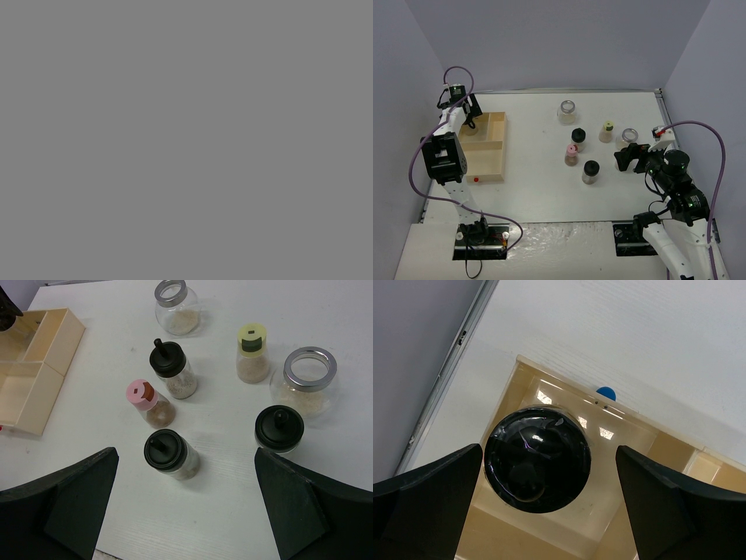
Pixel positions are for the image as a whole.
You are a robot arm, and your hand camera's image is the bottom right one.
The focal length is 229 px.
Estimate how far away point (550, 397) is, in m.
0.236
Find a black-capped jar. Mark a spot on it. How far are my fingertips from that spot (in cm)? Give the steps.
Where the fingertips would meet: pixel (548, 449), depth ~ 14.9 cm
Black-capped jar: pixel (537, 459), depth ~ 11.5 cm
Ahead = object depth - fingertip depth = 11.5 - 14.9 = -3.4 cm
Right of the fingertips ~ -0.4 cm
Down from the fingertips ~ 0.1 cm
Distance = sqrt(ahead**2 + right**2 + down**2) = sqrt((-3.4)**2 + (-0.4)**2 + 0.1**2) = 3.4 cm
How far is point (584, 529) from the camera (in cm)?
24.7
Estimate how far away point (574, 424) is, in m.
0.117
